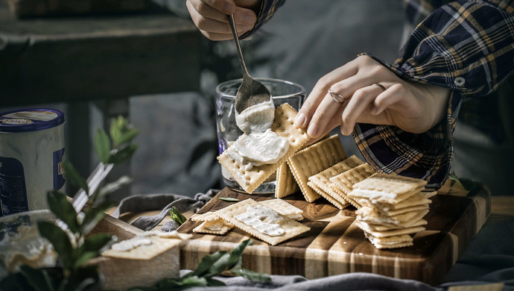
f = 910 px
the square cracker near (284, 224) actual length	4 inches
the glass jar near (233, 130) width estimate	4 inches
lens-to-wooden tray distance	33 inches
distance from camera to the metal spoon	36 inches
